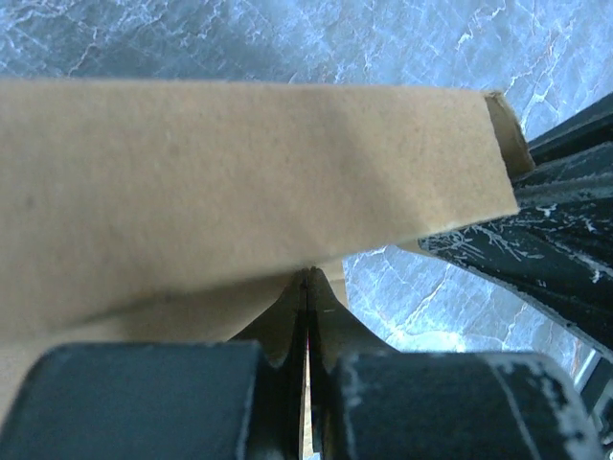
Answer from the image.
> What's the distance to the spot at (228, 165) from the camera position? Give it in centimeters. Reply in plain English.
From the lens, the spot at (228, 165) is about 7.0 cm away.
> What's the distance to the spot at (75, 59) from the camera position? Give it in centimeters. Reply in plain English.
From the lens, the spot at (75, 59) is about 11.6 cm away.
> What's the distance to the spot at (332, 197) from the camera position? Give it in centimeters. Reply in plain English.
From the lens, the spot at (332, 197) is about 7.2 cm away.
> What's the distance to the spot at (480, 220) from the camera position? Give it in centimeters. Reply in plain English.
From the lens, the spot at (480, 220) is about 7.3 cm away.
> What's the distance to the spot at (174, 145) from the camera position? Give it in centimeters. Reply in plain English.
From the lens, the spot at (174, 145) is about 6.8 cm away.
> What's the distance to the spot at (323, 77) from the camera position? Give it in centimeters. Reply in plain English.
From the lens, the spot at (323, 77) is about 15.7 cm away.
